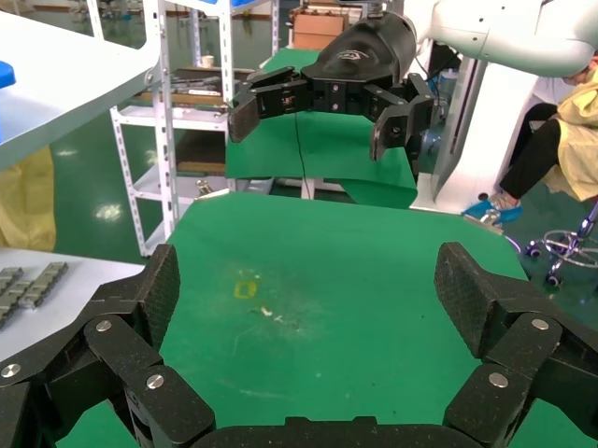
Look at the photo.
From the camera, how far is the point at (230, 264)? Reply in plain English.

Looks like 0.65 meters.

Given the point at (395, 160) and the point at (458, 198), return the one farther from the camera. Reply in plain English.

The point at (458, 198) is more distant.

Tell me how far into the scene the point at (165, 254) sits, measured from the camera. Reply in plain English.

About 0.14 meters from the camera.

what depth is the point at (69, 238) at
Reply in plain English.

1.92 meters or so.

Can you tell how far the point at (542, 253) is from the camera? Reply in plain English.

I'd estimate 2.25 meters.

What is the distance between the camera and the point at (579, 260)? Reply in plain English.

Its depth is about 2.18 meters.

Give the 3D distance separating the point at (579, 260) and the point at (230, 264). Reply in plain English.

Close to 2.20 meters.

